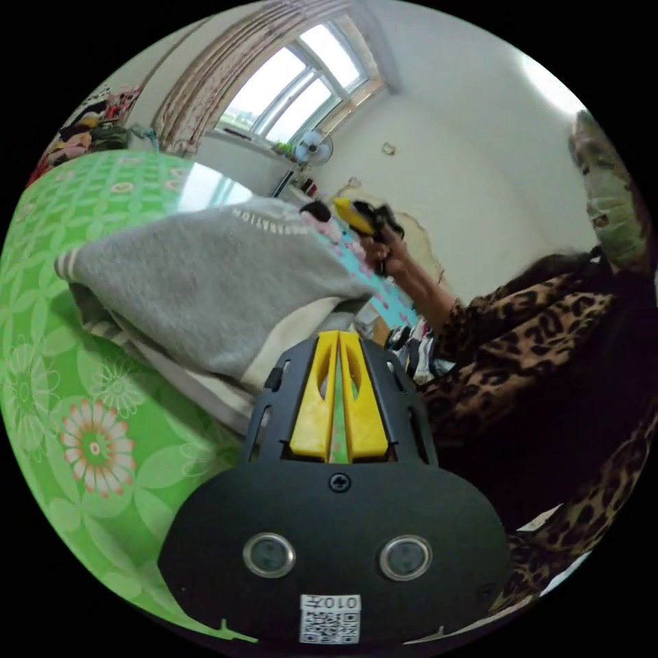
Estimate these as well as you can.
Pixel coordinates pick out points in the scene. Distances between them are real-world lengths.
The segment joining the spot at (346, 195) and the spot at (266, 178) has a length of 1.19 m.
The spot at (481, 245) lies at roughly 2.09 m from the camera.
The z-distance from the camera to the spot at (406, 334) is 1.30 m.
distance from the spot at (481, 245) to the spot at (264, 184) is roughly 3.24 m
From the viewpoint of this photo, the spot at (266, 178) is 2.13 m away.
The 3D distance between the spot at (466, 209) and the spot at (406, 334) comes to 2.30 m.
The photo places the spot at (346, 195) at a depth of 2.43 m.
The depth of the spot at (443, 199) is 2.01 m.
